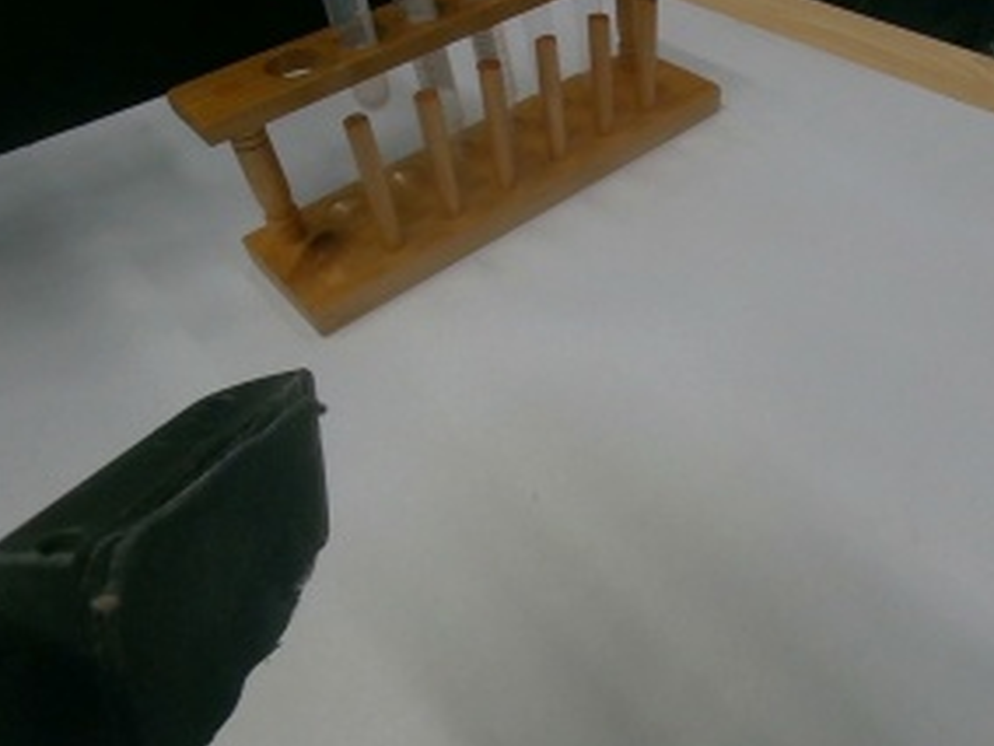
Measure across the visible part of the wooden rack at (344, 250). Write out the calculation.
Real size ≈ 20.0 cm
Opposite edges: (260, 206), (657, 50)
Apparent size = √((657 − 260)² + (206 − 50)²) = 427 px
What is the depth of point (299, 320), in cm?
31.5
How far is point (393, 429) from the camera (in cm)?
27.4
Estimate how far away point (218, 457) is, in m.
0.069
